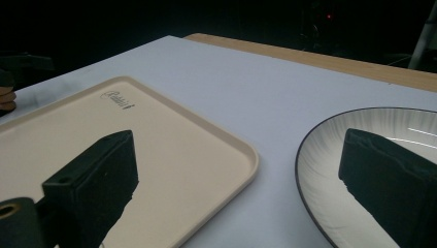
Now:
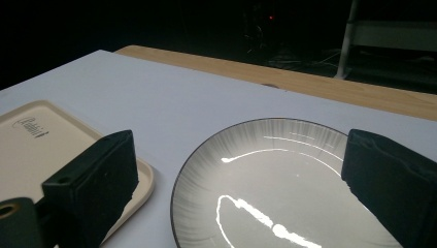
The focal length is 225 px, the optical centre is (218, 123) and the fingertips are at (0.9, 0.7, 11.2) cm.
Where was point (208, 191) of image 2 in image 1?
[325, 178]
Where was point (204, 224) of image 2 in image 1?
[328, 212]
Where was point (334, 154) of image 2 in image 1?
out of view
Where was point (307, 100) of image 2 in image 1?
[422, 94]
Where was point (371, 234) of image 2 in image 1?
out of view
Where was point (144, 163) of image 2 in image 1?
[250, 146]
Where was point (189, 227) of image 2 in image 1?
[318, 213]
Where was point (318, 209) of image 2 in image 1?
out of view
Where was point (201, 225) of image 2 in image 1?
[327, 213]
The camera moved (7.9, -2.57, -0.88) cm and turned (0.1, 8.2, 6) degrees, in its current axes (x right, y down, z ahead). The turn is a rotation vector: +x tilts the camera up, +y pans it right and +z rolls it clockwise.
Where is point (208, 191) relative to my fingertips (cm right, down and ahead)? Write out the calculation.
Match in image 1: (325, 178)
Lens distortion: small
Corrected for the turn = (325, 178) rotated by (-0.1, -8.2, -6) degrees = (293, 166)
Parallax in x = 293 − 208 = 85 px
Pixels from centre = 293 − 218 = 75 px
Depth = (focal length × move right − pixels from centre × move ahead) / parallax = (225 × 7.9 − 75 × (-0.88)) / 85 = (1777.5 − (-66)) / 85 = 1843.5 / 85 = 21.7 cm
Right of the camera = (x − centre x) × depth / focal length = (208 − 218) × 21.7 / 225 = -1.0 cm
Down from the camera = (y − centre y) × depth / focal length = (191 − 123) × 21.7 / 225 = 6.6 cm
From the fingertips = (right, down, depth) − fingertips = (-1.0, 6.6, 21.7) − (0.9, 0.7, 11.2) = (-1.9, 5.9, 10.5) cm
Is that point where the fingertips would close? no
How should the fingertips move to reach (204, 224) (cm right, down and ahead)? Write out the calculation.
Match in image 1: (328, 212)
Lens distortion: small
Corrected for the turn = (328, 212) rotated by (-0.1, -8.2, -6) degrees = (299, 198)
Parallax in x = 299 − 204 = 95 px
Pixels from centre = 299 − 218 = 81 px
Depth = (focal length × move right − pixels from centre × move ahead) / parallax = (225 × 7.9 − 81 × (-0.88)) / 95 = (1777.5 − (-71.28)) / 95 = 1848.78 / 95 = 19.5 cm
Right of the camera = (x − centre x) × depth / focal length = (204 − 218) × 19.5 / 225 = -1.2 cm
Down from the camera = (y − centre y) × depth / focal length = (224 − 123) × 19.5 / 225 = 8.8 cm
From the fingertips = (right, down, depth) − fingertips = (-1.2, 8.8, 19.5) − (0.9, 0.7, 11.2) = (-2.1, 8.1, 8.3) cm
Is that point where the fingertips would close? no
